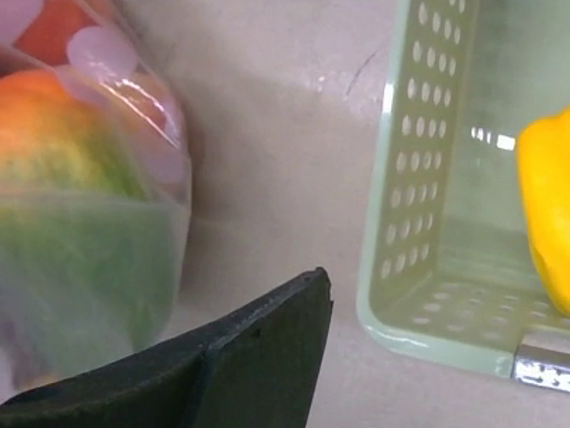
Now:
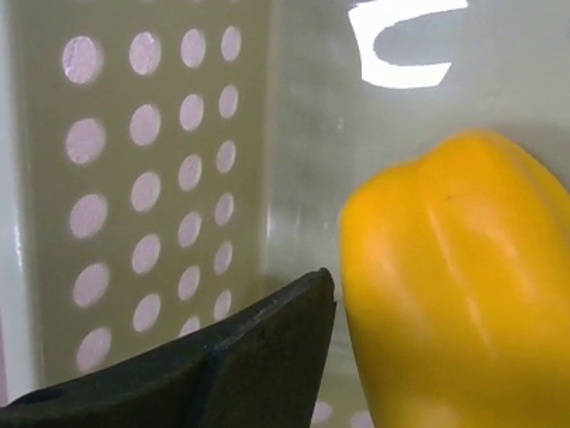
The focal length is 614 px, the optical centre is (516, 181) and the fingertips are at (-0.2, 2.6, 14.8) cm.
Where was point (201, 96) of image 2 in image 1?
[446, 55]
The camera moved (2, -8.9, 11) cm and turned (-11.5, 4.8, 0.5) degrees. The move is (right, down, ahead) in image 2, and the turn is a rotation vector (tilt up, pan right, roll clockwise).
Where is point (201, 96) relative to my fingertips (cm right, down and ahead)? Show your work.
In image 1: (446, 55)
Lens distortion: small
With the camera's turn undone = (446, 55) rotated by (11.5, -4.8, -0.5) degrees = (385, -83)
Shift in x = 385 - 201 = 184 px
Pixels from centre = 385 - 516 = -131 px
Depth = (focal length * move right - pixels from centre * move ahead) / shift = (614 * 2 - (-131) * 11) / 184 = (1228 - (-1441)) / 184 = 2669 / 184 = 14.5 cm
Right of the camera = (x - centre x) * depth / focal length = (201 - 516) * 14.5 / 614 = -7.4 cm
Down from the camera = (y - centre y) * depth / focal length = (96 - 181) * 14.5 / 614 = -2.0 cm
From the fingertips = (right, down, depth) - fingertips = (-7.4, -2.0, 14.5) - (-0.2, 2.6, 14.8) = (-7.2, -4.6, -0.3) cm
Would closing now pinch that exact spot? no
